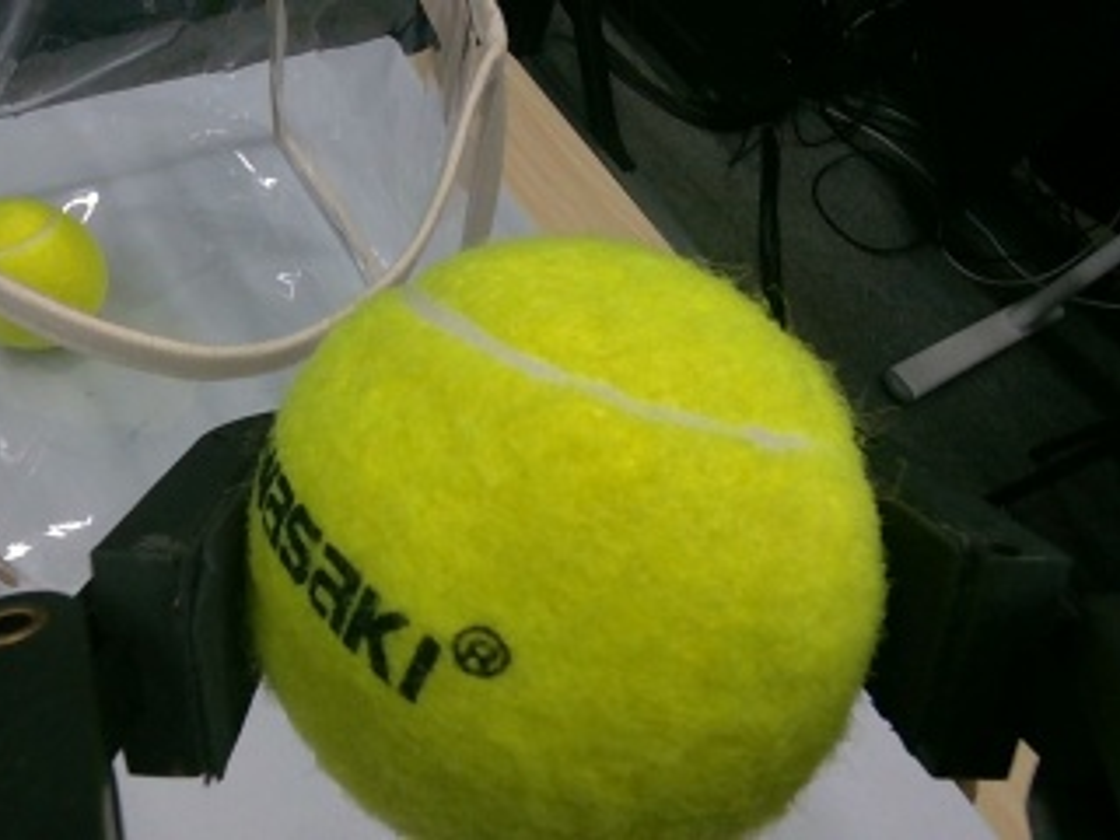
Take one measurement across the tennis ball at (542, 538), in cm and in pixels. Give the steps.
Actual size ≈ 5.9 cm
Edges: (250, 538), (880, 538)
Size in the image = 880 - 250 = 630 px
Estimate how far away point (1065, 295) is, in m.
1.353
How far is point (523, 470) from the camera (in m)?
0.061
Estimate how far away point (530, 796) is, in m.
0.060
